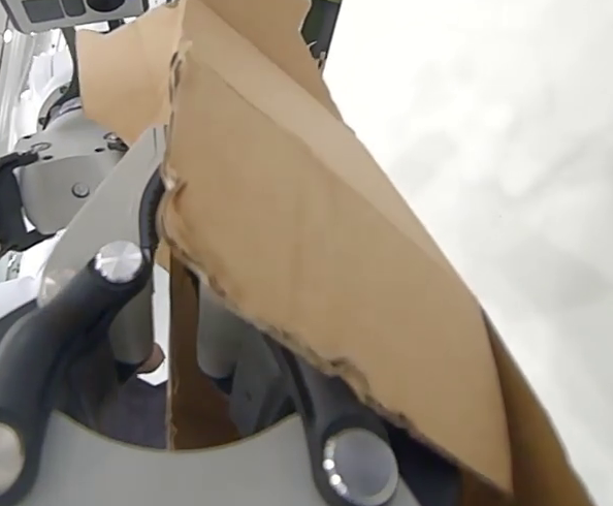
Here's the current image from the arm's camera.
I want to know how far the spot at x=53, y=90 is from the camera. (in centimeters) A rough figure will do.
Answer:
Roughly 27 cm
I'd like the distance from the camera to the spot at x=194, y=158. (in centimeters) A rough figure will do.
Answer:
Roughly 7 cm
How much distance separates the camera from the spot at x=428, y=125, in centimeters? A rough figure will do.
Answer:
Roughly 45 cm
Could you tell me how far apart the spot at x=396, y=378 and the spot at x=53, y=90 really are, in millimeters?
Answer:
Roughly 282 mm
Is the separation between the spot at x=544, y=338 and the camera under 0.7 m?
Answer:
Yes
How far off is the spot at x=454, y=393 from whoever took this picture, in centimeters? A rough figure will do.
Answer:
Roughly 8 cm
